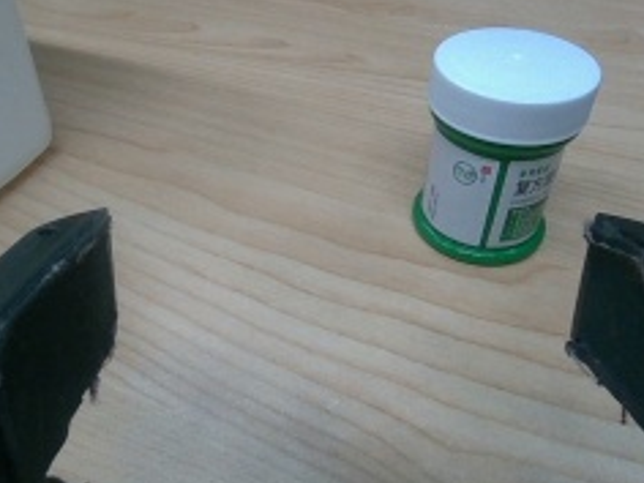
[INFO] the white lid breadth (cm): 3.8
